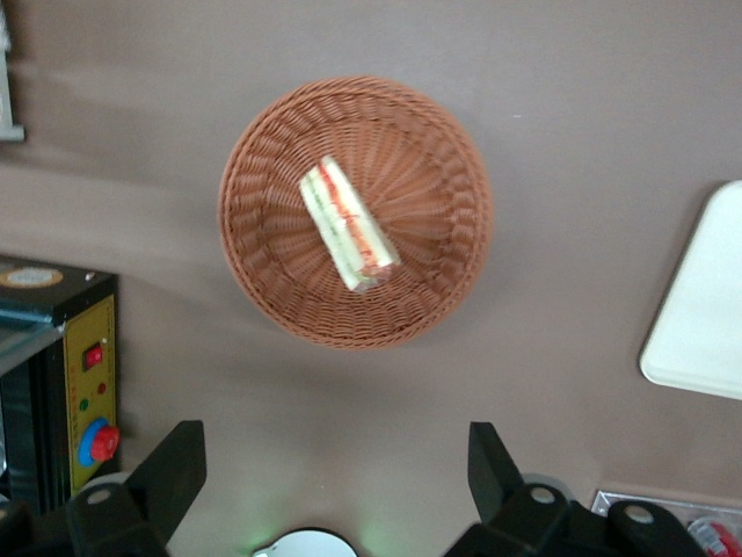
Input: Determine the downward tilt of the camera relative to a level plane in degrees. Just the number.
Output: 72
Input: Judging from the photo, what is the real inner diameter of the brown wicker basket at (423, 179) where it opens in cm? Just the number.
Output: 27.4
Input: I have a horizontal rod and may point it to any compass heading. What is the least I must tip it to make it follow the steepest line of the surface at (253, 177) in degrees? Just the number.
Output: 58
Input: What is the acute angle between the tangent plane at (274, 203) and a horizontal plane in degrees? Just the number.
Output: 3
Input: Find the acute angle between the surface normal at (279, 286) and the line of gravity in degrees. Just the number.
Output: 55
